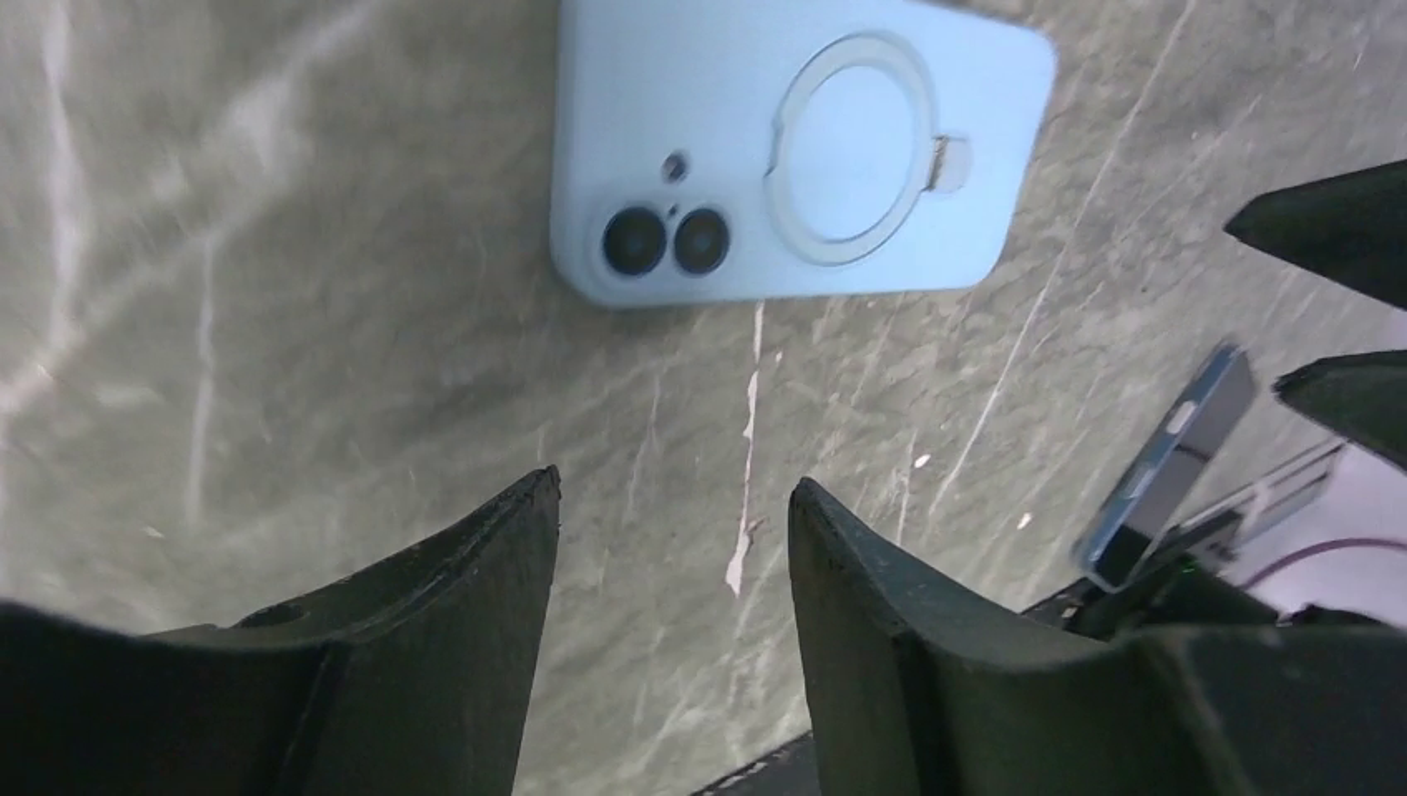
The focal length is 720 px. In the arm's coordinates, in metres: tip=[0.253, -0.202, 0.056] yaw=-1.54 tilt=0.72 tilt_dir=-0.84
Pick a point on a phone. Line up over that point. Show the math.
Phone: at (798, 133)
Where the gripper would land: (578, 403)
Offset right in the image: about 0.054 m
Offset up in the image: about 0.064 m
Image right, in the arm's axes = (cos(yaw), sin(yaw)) = (cos(-1.54), sin(-1.54)) = (0.031, -1.000)
Image up, in the arm's axes = (-sin(yaw), cos(yaw)) = (1.000, 0.031)
Move = offset right * image right + offset up * image up = 0.054 * (0.031, -1.000) + 0.064 * (1.000, 0.031) = (0.066, -0.052) m
New position = tip + move = (0.253, -0.202) + (0.066, -0.052) = (0.319, -0.254) m
Length of the move = sqrt(0.066^2 + (-0.052)^2) = 0.084 m
Lined up before the move (within 0.02 m)? 0.084 >= 0.02, so no
